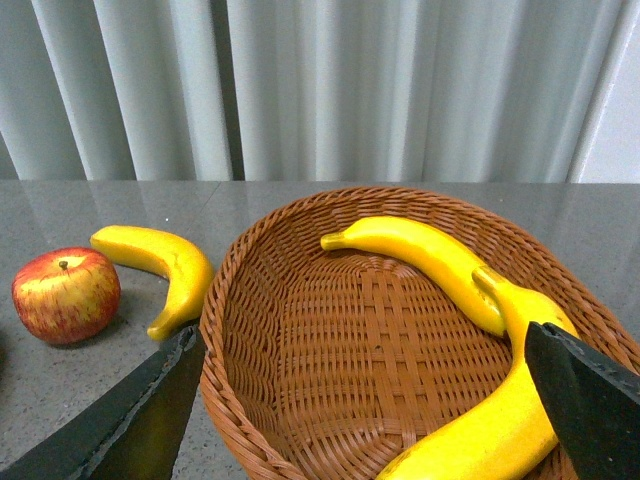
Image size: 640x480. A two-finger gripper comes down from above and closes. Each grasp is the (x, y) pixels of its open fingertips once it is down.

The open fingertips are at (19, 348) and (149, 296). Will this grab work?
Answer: No

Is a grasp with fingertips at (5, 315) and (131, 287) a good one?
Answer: Yes

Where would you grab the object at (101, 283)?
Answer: [[5, 318], [130, 278]]

